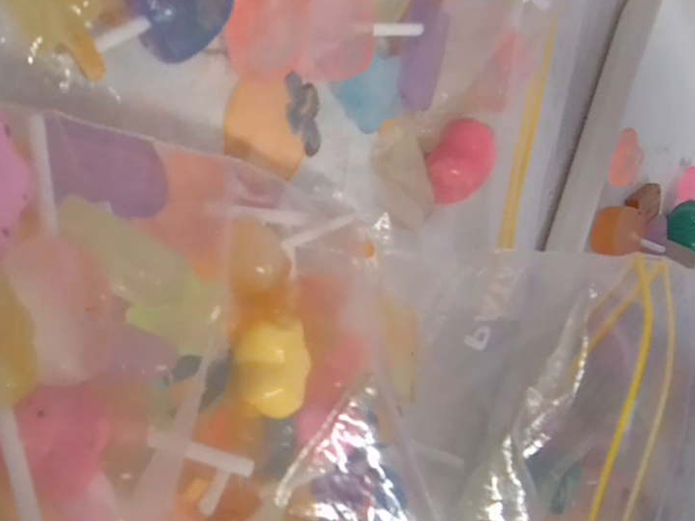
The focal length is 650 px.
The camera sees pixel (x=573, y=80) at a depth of 29 cm.
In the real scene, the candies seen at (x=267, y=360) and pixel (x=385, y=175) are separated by 7 cm, point to point.
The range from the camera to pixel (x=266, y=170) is 16 cm.
